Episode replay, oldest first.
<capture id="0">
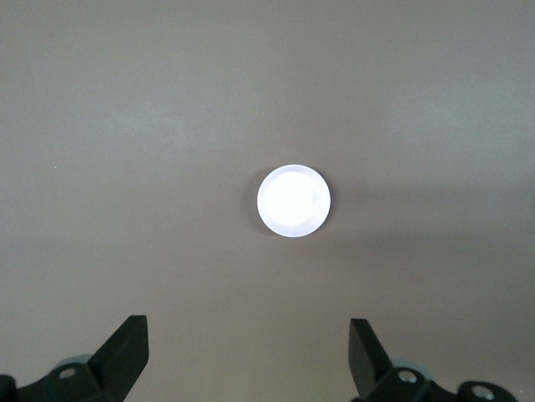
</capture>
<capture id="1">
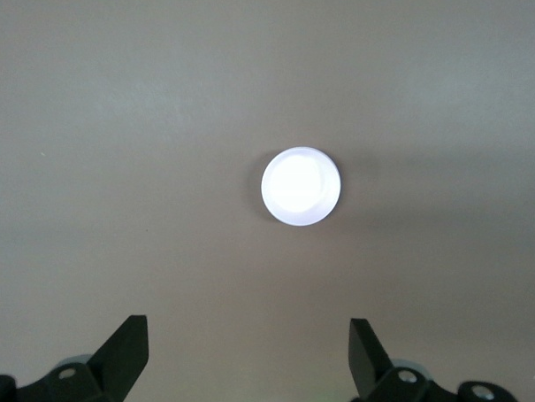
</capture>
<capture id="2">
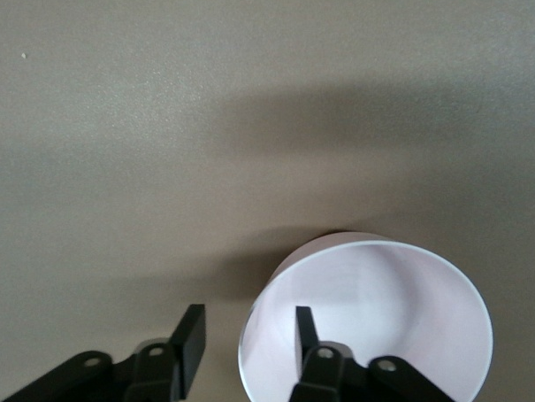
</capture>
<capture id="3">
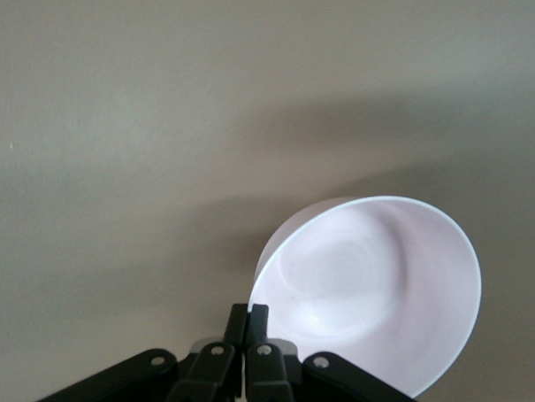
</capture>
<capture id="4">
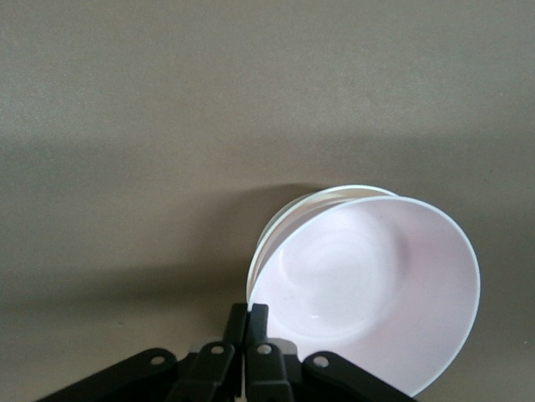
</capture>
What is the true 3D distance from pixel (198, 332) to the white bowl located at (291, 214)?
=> 10.8 cm
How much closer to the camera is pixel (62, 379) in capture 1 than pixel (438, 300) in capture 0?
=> 51.8 cm
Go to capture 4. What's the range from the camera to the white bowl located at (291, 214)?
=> 19.2 cm
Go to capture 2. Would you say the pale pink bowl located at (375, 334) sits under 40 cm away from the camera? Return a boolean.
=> True
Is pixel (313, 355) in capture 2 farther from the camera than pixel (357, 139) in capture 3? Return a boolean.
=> False
